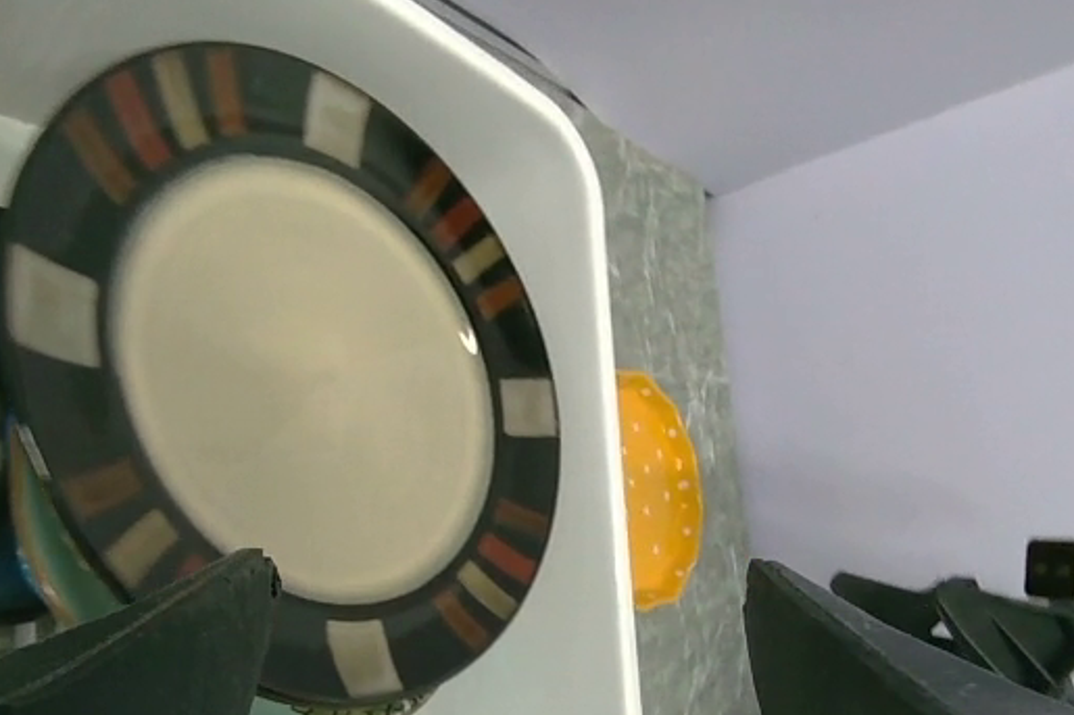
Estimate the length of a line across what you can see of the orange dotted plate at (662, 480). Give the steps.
Real span ~ 18.7 cm
Edges: (655, 382), (670, 600)
Span in pixels = sqrt((670 - 655)**2 + (600 - 382)**2) = 219 px
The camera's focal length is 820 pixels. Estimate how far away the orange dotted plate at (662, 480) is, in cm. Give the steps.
Distance = focal length * real span / span in pixels = 820 * 18.7 / 219 = 70.0 cm
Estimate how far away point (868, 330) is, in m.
0.830
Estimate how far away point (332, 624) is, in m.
0.262
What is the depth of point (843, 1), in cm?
62.5
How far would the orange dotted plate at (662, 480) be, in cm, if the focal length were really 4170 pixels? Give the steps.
Distance = focal length * real span / span in pixels = 4170 * 18.7 / 219 = 356.1 cm
